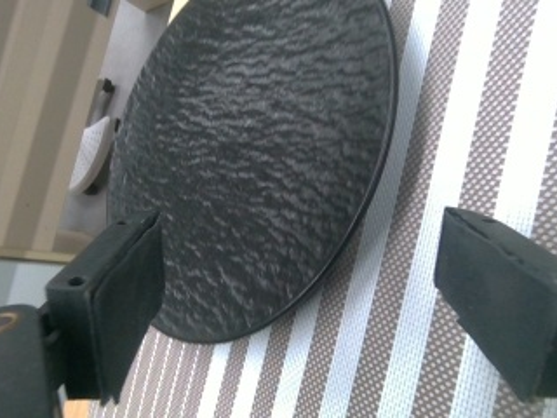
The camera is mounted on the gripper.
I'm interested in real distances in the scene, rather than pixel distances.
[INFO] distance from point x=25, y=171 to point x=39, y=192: 0.072 m
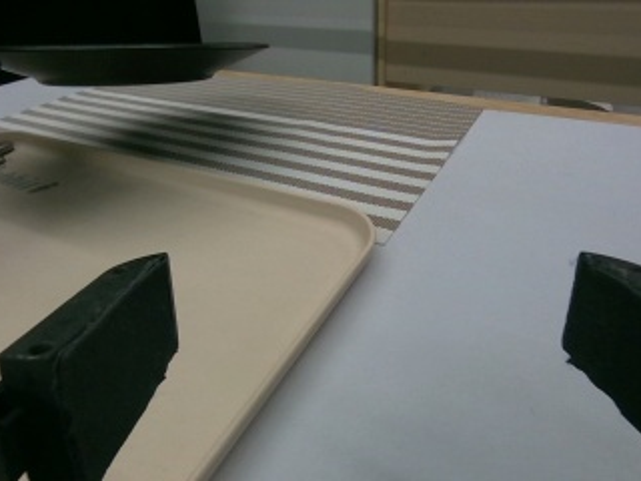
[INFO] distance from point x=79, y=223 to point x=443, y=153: 0.259 m
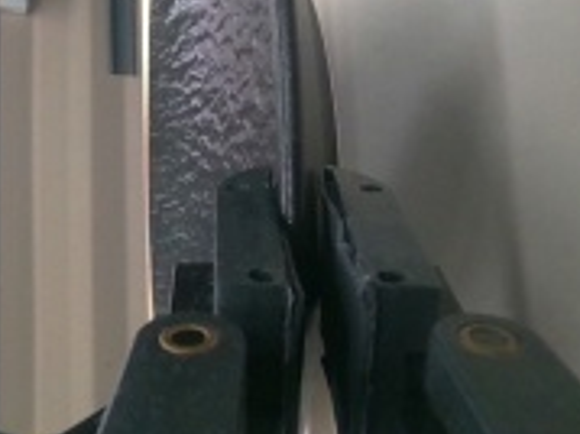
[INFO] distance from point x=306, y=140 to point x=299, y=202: 0.010 m
